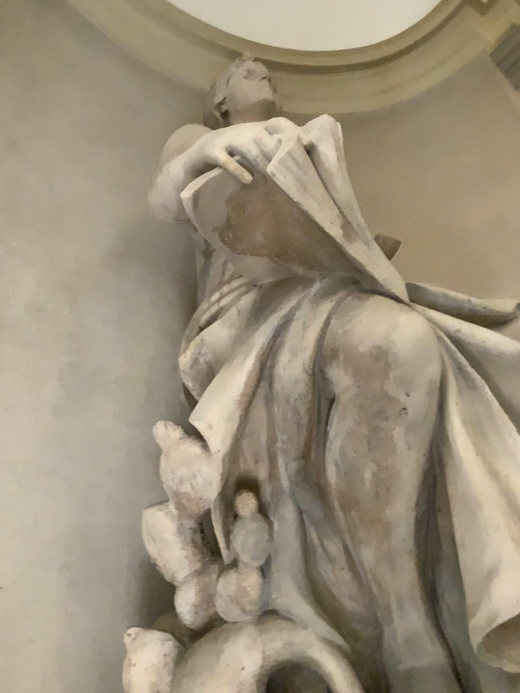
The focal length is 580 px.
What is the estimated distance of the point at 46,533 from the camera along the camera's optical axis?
5.65ft

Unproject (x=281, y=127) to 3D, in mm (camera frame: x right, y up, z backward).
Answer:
(49, 515, -1368)

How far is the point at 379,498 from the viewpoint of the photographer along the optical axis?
4.30 feet

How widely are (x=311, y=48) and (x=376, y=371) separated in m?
3.47

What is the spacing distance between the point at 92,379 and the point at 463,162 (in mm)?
2698

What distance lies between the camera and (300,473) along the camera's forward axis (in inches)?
56.7

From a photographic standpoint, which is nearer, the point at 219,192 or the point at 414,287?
the point at 219,192

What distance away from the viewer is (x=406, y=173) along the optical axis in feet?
12.2

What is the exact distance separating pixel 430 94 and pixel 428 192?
844mm

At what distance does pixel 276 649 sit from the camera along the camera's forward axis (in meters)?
1.35

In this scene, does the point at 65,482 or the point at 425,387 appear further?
the point at 65,482

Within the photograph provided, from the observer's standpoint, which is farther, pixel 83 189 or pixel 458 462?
pixel 83 189

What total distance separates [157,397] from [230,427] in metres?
1.04

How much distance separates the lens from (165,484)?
151 cm

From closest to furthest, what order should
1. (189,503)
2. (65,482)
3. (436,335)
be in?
(436,335)
(189,503)
(65,482)

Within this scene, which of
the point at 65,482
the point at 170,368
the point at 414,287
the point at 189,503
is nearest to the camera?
the point at 189,503

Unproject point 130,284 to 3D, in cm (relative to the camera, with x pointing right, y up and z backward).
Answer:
(-57, 26, -252)

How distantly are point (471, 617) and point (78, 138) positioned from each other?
2.49 metres

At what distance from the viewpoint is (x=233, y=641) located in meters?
1.35

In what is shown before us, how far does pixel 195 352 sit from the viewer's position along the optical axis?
1.71m

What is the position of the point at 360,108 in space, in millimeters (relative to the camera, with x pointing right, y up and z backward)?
(700, 1670, -4082)

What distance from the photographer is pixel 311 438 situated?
1438 millimetres

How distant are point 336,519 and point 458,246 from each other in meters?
2.37
